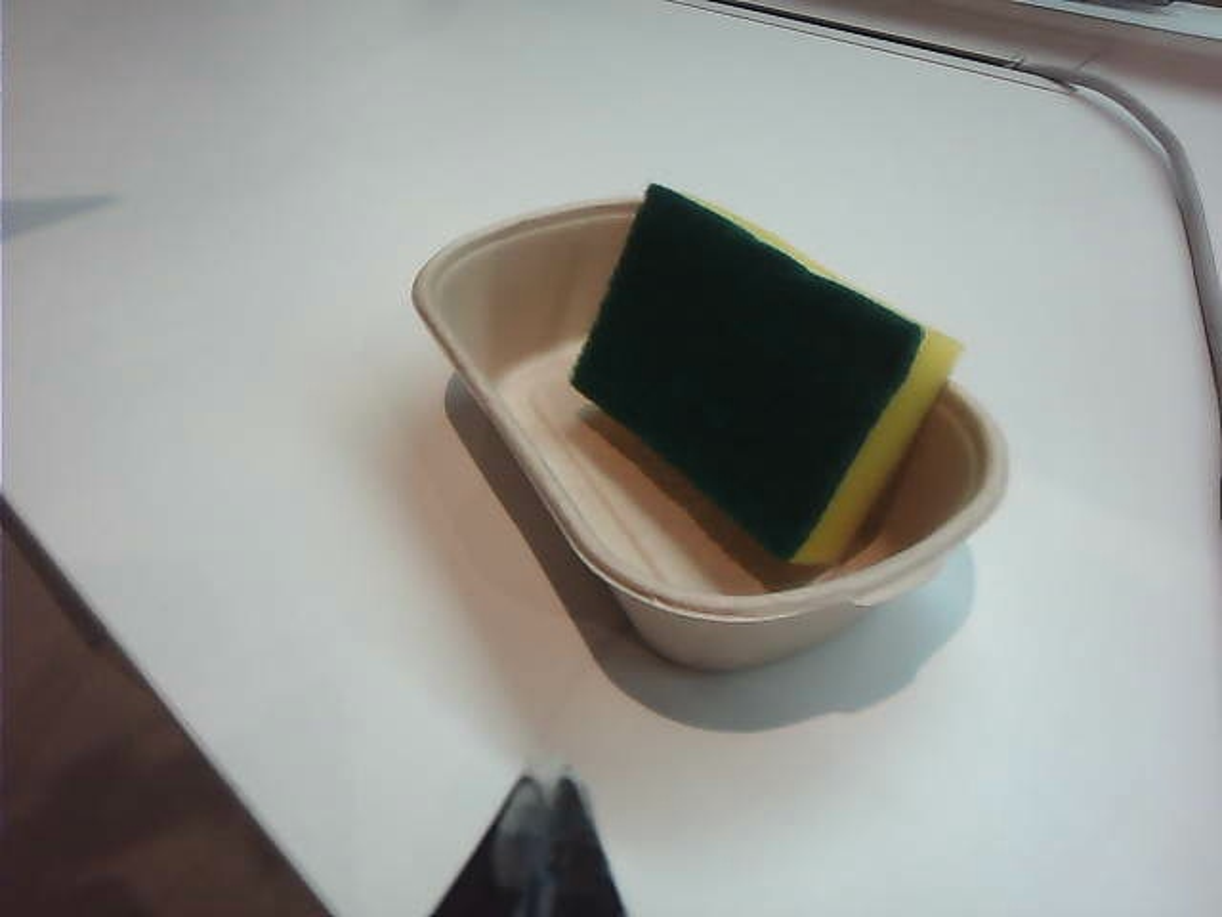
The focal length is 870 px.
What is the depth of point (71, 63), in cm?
60.5
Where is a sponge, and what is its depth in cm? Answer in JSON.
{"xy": [760, 373], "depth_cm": 23.8}
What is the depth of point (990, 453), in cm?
21.0
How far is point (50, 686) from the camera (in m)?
0.227
